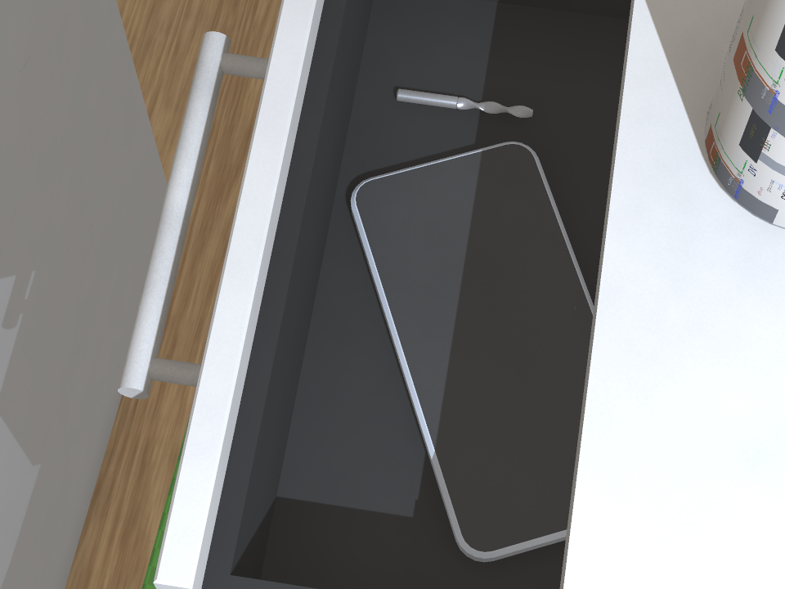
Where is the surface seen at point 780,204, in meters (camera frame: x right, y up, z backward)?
(0.118, 0.027, -0.511)

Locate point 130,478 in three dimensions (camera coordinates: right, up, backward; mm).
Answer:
(-320, -224, -2043)

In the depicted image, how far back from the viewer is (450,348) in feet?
2.058

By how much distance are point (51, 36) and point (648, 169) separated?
1106 millimetres

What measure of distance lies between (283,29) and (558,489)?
0.627 feet

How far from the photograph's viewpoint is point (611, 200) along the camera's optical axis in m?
0.532

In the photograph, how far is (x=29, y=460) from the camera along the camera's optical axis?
174.2 cm

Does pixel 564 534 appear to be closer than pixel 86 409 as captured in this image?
Yes

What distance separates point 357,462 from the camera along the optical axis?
61.8cm

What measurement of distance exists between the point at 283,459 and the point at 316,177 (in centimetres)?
10.6

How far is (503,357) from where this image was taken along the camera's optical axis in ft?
2.052

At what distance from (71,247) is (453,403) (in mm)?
1184

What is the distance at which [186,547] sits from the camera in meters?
0.508

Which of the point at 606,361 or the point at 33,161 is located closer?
the point at 606,361

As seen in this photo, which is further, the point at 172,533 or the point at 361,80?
the point at 361,80

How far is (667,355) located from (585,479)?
4.8 centimetres

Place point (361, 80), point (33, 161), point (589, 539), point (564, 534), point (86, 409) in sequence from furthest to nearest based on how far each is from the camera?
point (86, 409)
point (33, 161)
point (361, 80)
point (564, 534)
point (589, 539)

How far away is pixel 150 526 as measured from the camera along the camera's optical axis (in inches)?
79.46

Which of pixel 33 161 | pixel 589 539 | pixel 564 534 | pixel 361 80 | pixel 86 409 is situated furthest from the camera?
pixel 86 409

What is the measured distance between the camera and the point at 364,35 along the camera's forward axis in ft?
2.245

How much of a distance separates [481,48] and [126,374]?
0.214m

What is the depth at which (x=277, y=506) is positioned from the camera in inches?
24.07

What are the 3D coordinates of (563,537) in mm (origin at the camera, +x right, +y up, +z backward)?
(61, -87, -600)
